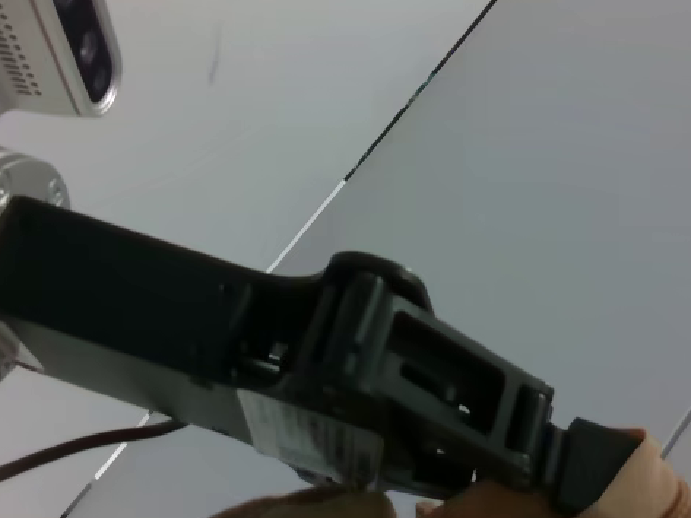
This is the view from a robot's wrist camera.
The scene depth at the surface at (577, 203) is 59 cm.
From the lens, the surface at (420, 177) is about 66 cm away.
The depth of the surface at (523, 225) is 60 cm.
The depth of the surface at (532, 267) is 58 cm.
Measured from the camera, the surface at (341, 231) is 67 cm away.
The scene depth at the surface at (285, 143) is 66 cm.
